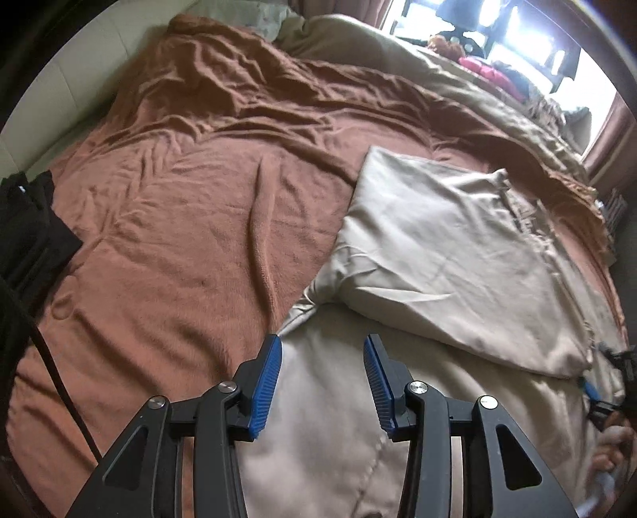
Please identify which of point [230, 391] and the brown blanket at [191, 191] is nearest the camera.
Of the two, point [230, 391] and the brown blanket at [191, 191], the one nearest the camera is point [230, 391].
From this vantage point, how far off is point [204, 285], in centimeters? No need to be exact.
Looking through the camera, point [204, 285] is about 19 centimeters away.
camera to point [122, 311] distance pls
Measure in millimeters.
Relative to the camera, point [122, 311] sits at a depth of 159 millimeters.
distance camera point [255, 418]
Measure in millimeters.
Relative to the camera, point [255, 418] sits at a depth of 68 millimeters.
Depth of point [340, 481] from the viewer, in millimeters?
Looking through the camera, point [340, 481] is about 113 millimeters away.
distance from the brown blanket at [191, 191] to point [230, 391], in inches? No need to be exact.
Point [230, 391] lies at a distance from the brown blanket at [191, 191] of about 10 inches.
